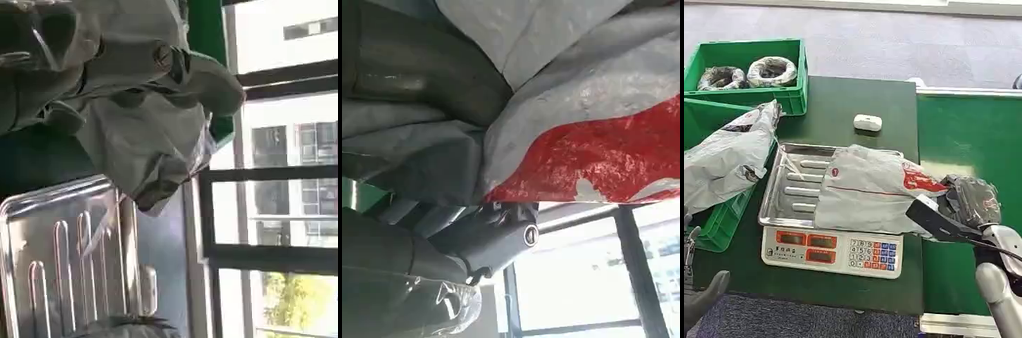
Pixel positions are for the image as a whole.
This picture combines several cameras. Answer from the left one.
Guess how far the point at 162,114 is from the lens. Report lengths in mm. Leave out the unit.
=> 287
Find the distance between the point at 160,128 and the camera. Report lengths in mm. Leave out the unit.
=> 286
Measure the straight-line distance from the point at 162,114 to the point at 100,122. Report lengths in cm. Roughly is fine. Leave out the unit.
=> 4
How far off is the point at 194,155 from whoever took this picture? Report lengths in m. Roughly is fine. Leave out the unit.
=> 0.30
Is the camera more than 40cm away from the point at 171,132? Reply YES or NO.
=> NO.
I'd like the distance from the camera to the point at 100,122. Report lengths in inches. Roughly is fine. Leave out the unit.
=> 11
